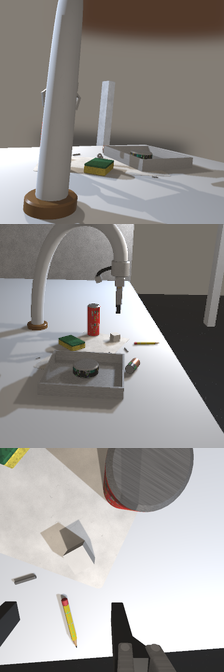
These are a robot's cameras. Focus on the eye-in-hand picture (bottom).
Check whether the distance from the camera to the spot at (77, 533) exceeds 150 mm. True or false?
true
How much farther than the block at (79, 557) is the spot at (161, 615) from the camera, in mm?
around 79 mm
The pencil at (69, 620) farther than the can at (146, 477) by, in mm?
around 179 mm
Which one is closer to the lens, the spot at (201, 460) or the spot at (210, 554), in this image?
the spot at (201, 460)
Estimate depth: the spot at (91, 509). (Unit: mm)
around 225 mm
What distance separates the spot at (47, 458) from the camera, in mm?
around 202 mm
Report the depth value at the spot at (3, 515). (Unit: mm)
around 220 mm
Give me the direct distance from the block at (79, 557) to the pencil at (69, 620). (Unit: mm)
around 127 mm
